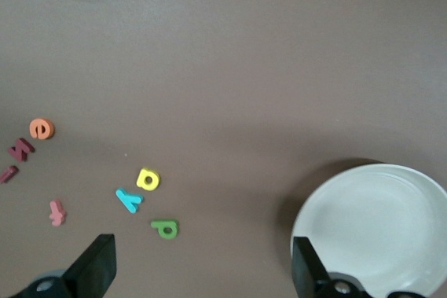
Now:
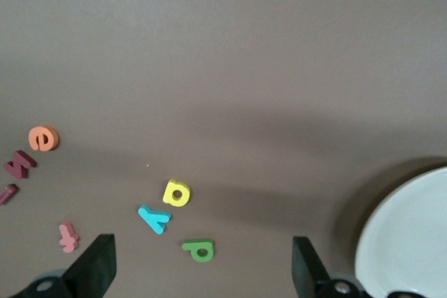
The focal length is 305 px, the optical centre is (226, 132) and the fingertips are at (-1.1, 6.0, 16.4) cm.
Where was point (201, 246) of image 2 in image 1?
[167, 225]
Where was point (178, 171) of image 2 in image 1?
[151, 161]
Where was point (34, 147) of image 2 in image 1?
[33, 135]
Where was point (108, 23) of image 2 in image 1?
[99, 38]
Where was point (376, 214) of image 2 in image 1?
[306, 202]
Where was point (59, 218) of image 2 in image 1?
[50, 196]
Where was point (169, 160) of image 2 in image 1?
[144, 151]
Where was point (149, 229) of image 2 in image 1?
[124, 208]
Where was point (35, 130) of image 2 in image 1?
[35, 122]
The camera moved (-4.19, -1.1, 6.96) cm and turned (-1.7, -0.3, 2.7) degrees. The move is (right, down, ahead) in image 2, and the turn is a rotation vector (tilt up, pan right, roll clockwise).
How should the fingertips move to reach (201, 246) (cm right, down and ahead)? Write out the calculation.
In image 1: (167, 225)
Lens distortion: small
With the camera's turn undone = (167, 225) rotated by (1.7, 0.3, -2.7) degrees = (173, 218)
Parallax in x = 173 - 201 = -28 px
Pixels from centre = 173 - 226 = -53 px
Depth = (focal length * move right - pixels from centre * move ahead) / parallax = (305 * (-4.19) - (-53) * 6.96) / (-28) = (-1277.95 - (-368.88)) / (-28) = -909.07 / (-28) = 32.5 cm
Right of the camera = (x - centre x) * depth / focal length = (201 - 226) * 32.5 / 305 = -2.7 cm
Down from the camera = (y - centre y) * depth / focal length = (246 - 132) * 32.5 / 305 = 12.1 cm
From the fingertips = (right, down, depth) - fingertips = (-2.7, 12.1, 32.5) - (-1.1, 6.0, 16.4) = (-1.6, 6.1, 16.1) cm
Between the fingers? no
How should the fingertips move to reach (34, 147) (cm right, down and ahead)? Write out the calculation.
In image 1: (33, 135)
Lens distortion: small
With the camera's turn undone = (33, 135) rotated by (1.7, 0.3, -2.7) degrees = (35, 135)
Parallax in y = 135 - 147 = -12 px
Pixels from centre = 135 - 132 = 3 px
Depth = (focal length * move down - pixels from centre * move ahead) / parallax = (305 * (-1.1) - 3 * 6.96) / (-12) = (-335.5 - 20.88) / (-12) = -356.38 / (-12) = 29.7 cm
Right of the camera ~ -18.9 cm
Down from the camera ~ 1.5 cm
From the fingertips = (right, down, depth) - fingertips = (-18.9, 1.5, 29.7) - (-1.1, 6.0, 16.4) = (-17.8, -4.5, 13.3) cm
Between the fingers? no
